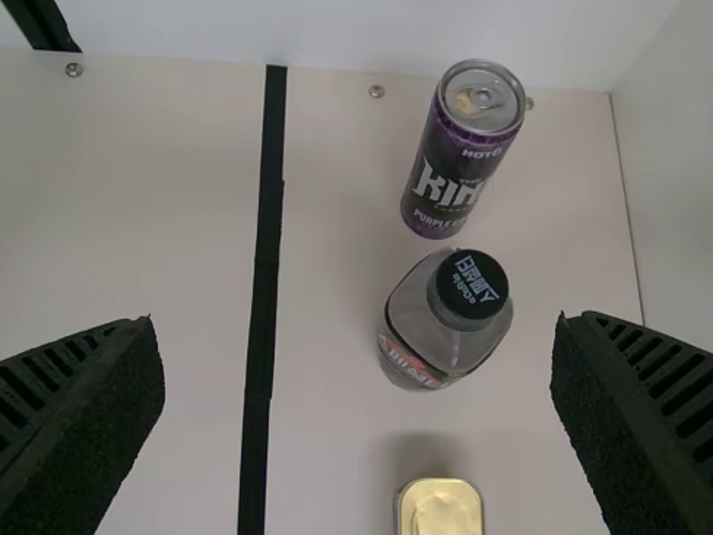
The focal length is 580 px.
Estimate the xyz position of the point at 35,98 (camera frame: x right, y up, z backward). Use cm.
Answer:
(-26.1, 13.7, -49.2)

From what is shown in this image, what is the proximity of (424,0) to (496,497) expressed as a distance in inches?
14.96

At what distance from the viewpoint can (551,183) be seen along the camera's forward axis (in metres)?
0.501

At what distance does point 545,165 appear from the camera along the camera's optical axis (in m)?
0.506

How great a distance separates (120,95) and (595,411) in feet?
1.640

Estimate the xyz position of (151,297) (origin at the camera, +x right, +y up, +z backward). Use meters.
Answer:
(-0.153, -0.023, -0.441)

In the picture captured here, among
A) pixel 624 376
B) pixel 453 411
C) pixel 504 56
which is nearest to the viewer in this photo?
pixel 624 376

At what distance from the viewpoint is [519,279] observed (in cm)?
46.6

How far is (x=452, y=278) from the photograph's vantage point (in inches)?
11.29

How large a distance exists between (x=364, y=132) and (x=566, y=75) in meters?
0.194

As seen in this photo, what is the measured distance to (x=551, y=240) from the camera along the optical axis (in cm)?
48.1

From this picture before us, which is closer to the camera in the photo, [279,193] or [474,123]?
[474,123]

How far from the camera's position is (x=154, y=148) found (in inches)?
19.05

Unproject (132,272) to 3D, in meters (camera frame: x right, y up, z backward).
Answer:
(-0.169, -0.004, -0.446)

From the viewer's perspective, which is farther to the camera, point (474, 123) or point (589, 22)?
point (589, 22)

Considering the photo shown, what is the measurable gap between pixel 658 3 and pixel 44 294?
517mm

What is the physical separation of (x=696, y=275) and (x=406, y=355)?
0.778 ft

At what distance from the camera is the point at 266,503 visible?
395 millimetres

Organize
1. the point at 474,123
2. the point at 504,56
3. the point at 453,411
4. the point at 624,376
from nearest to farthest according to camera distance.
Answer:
1. the point at 624,376
2. the point at 474,123
3. the point at 453,411
4. the point at 504,56

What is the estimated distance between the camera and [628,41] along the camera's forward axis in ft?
1.568

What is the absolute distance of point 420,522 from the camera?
1.165ft

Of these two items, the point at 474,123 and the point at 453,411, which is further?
the point at 453,411

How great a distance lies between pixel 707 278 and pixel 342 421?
0.284 m
